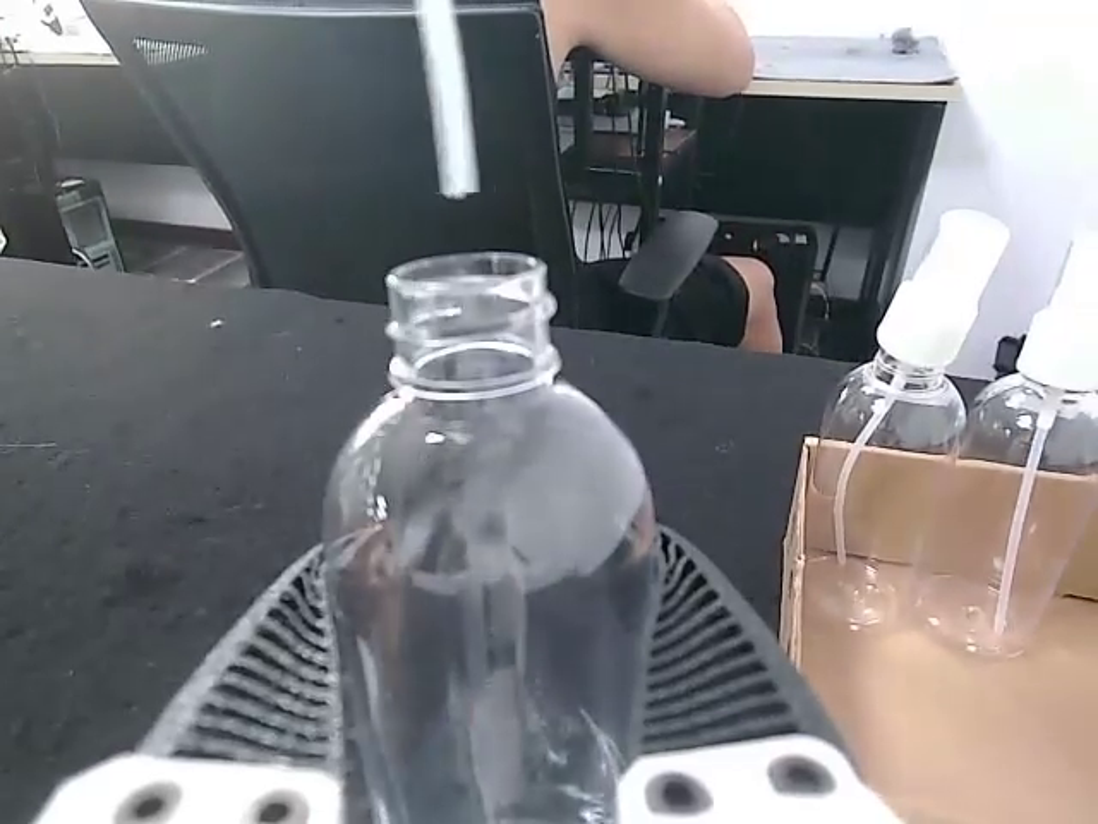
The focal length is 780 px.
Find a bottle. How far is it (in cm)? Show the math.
Location: (898, 402)
Opposite edges: (824, 605), (970, 212)
Apparent size = sqrt((970 - 824)**2 + (605 - 212)**2) = 419 px
True size ~ 14.0 cm
Depth = focal length * true size / apparent size = 780 * 14.0 / 419 = 26.1 cm
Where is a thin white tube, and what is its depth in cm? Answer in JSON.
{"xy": [1047, 416], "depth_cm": 23.8}
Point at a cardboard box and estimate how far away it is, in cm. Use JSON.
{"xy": [966, 739], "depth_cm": 23.7}
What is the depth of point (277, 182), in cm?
75.5
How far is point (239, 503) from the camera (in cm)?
33.4
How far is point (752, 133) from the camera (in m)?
1.62
